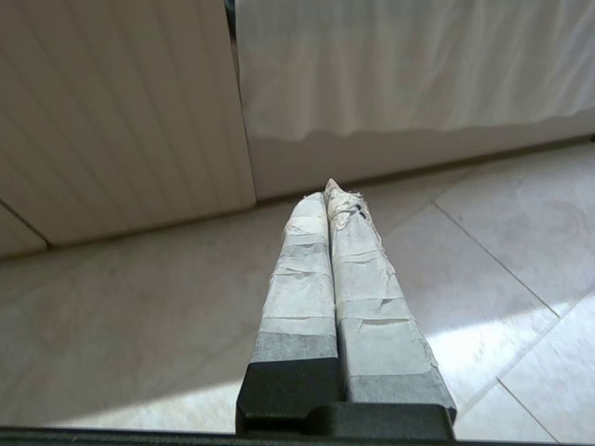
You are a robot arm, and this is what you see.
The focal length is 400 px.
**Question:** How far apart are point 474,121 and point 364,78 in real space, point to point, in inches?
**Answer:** about 11.0 in

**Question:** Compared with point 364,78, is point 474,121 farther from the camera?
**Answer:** yes

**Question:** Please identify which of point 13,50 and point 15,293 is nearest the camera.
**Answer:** point 13,50

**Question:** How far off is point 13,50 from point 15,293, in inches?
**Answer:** about 22.0 in

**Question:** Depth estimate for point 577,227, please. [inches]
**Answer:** about 34.7 in

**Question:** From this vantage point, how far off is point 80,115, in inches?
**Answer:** about 21.8 in

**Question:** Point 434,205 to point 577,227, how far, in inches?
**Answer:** about 12.5 in

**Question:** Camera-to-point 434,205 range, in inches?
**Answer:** about 35.8 in

